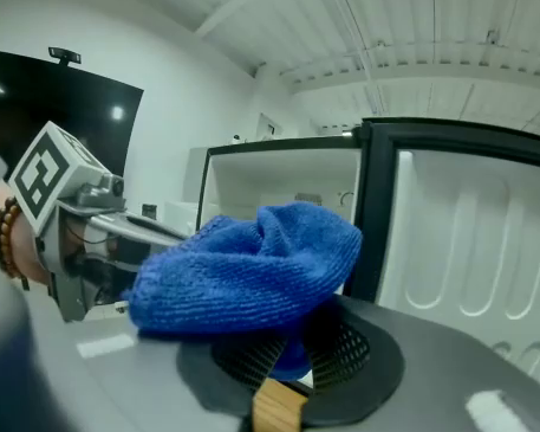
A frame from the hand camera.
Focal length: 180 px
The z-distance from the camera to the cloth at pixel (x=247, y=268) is 7.0 centimetres.
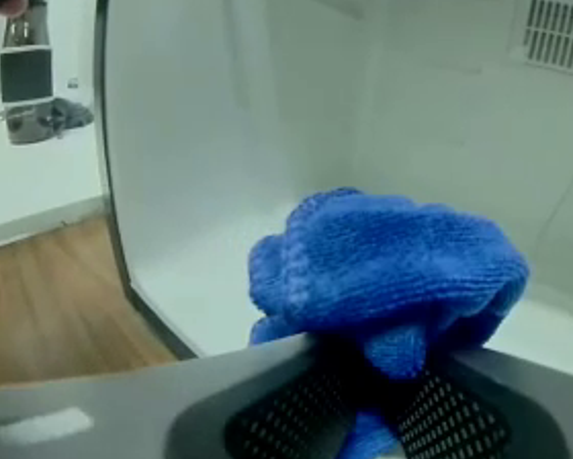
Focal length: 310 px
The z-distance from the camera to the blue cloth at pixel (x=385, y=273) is 7.4 centimetres.
